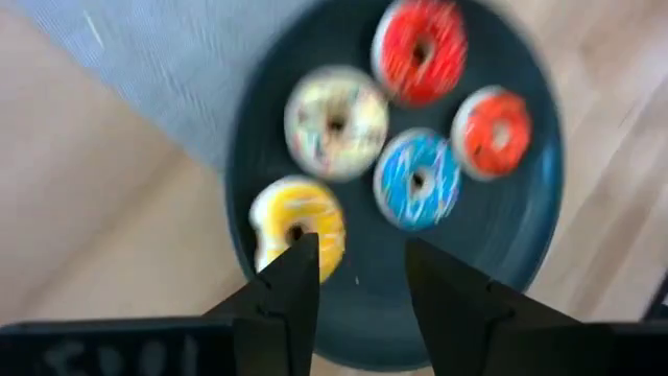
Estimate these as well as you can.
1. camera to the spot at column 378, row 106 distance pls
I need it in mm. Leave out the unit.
161
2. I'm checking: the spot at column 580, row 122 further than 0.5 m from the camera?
no
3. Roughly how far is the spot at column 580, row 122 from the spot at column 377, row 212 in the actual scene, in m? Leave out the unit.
0.190
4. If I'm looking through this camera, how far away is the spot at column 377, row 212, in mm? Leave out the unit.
187
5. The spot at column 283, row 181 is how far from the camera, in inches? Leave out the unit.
5.9
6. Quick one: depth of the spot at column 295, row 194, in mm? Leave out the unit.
148
